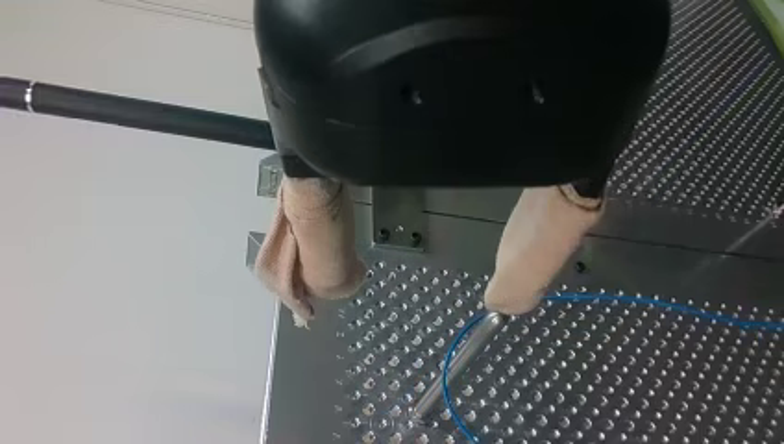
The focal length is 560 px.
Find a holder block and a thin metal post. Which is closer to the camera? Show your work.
Holder block: pixel (398, 217), depth: about 53.0 cm
Thin metal post: pixel (453, 369), depth: about 35.4 cm
Compare the depths: 35.4 < 53.0
Closer: thin metal post
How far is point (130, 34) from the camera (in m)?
0.640
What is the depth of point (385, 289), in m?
0.485
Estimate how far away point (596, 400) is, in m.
0.473
